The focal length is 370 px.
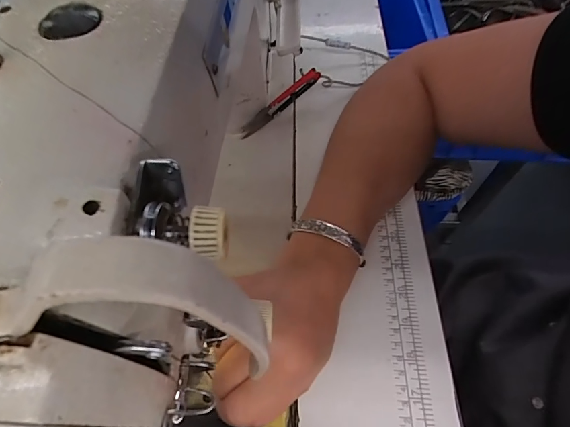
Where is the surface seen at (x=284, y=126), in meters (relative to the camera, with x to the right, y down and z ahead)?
(-0.001, -0.095, 0.409)

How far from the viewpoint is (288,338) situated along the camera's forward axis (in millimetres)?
207

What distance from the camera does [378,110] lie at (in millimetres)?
310

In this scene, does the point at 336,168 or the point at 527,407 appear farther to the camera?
the point at 527,407

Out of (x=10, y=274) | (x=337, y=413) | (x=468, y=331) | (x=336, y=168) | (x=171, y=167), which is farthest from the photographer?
(x=468, y=331)

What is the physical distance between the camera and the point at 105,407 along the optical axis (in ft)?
0.291

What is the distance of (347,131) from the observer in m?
0.316

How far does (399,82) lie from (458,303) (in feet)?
0.951

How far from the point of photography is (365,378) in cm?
27.7

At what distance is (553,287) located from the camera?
1.447 ft

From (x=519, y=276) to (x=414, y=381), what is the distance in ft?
0.900

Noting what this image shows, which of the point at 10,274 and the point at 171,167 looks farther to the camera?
the point at 171,167

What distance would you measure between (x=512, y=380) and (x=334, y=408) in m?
0.220

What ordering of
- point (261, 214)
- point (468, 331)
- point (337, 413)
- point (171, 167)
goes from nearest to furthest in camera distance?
point (171, 167) < point (337, 413) < point (261, 214) < point (468, 331)

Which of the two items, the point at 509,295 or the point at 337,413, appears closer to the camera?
the point at 337,413

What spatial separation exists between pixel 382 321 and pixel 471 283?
246 millimetres

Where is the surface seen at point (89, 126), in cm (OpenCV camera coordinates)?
(-5.6, -2.5, 10.3)

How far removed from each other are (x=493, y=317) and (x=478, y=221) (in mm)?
610

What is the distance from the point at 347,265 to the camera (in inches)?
10.35

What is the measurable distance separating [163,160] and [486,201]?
98.2 centimetres

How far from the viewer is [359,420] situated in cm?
26.4

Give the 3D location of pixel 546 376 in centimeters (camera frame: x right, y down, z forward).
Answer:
(24.2, 15.3, 36.7)

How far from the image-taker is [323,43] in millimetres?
449
